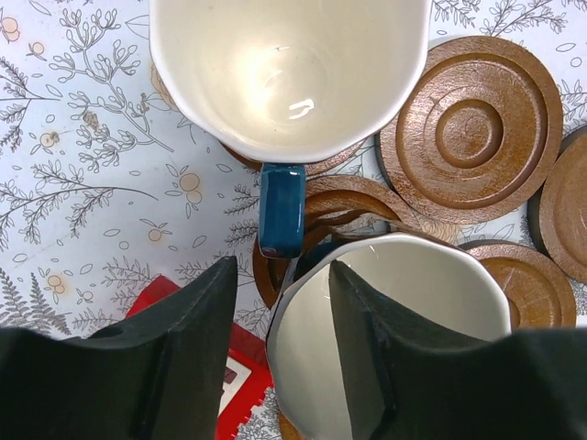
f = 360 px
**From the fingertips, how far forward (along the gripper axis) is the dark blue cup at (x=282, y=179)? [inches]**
0.3

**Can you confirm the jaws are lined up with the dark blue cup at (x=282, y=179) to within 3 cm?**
No.

